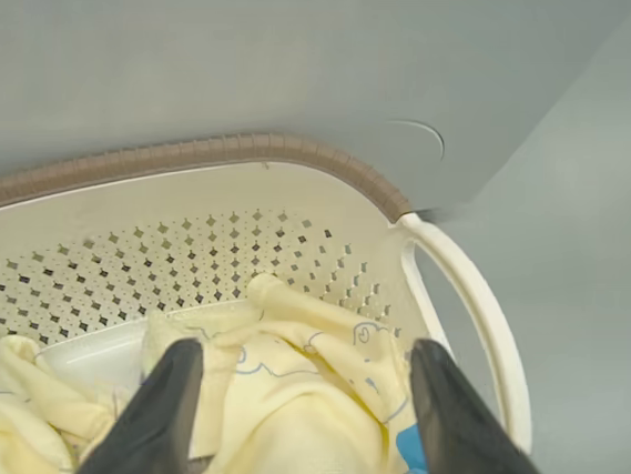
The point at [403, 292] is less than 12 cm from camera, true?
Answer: nope
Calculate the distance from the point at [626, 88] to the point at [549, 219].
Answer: ~19.4 cm
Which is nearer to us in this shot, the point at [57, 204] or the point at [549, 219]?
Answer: the point at [57, 204]
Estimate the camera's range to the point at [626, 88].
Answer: ~54.3 cm
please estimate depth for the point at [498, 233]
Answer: ~44.0 cm
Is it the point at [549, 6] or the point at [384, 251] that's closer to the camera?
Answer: the point at [549, 6]
